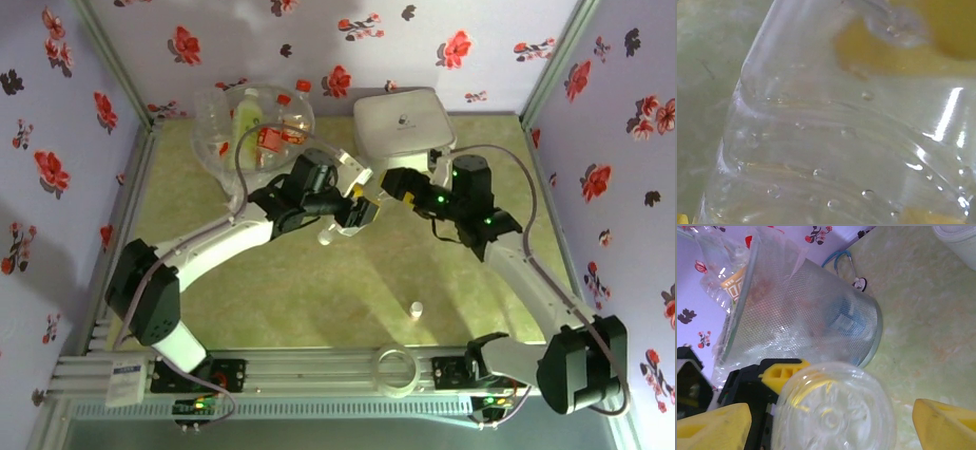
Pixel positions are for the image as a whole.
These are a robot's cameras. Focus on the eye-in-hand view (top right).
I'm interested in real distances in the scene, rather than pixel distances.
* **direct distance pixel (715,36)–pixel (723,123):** 4 inches
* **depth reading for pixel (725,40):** 14 inches
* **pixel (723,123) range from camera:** 13 inches
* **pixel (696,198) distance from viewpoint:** 11 inches
